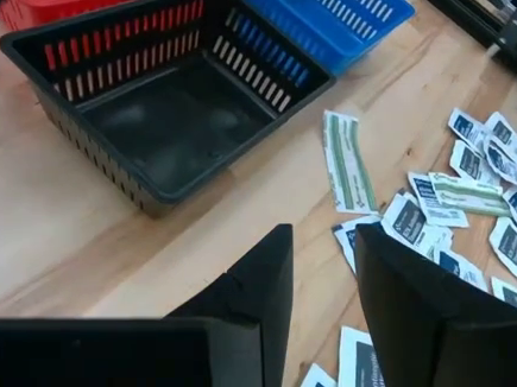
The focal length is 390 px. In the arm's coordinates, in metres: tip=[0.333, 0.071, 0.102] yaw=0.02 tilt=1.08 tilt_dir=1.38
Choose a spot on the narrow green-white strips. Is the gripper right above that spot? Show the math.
Narrow green-white strips: at (345, 163)
Where the gripper would land: (228, 350)
Error right in the image ~ 0.075 m
Error up in the image ~ 0.143 m
Image right, in the arm's axes = (cos(yaw), sin(yaw)) = (cos(0.02), sin(0.02)) = (1.000, 0.020)
Image up, in the arm's axes = (-sin(yaw), cos(yaw)) = (-0.020, 1.000)
Move = error right * image right + error up * image up = 0.075 * (1.000, 0.020) + 0.143 * (-0.020, 1.000) = (0.072, 0.144) m
Target = tip + move = (0.333, 0.071) + (0.072, 0.144) = (0.405, 0.215) m
Length of the move = sqrt(0.072**2 + 0.144**2) = 0.161 m
Lined up (within 0.02 m)? 0.161 >= 0.02, so no
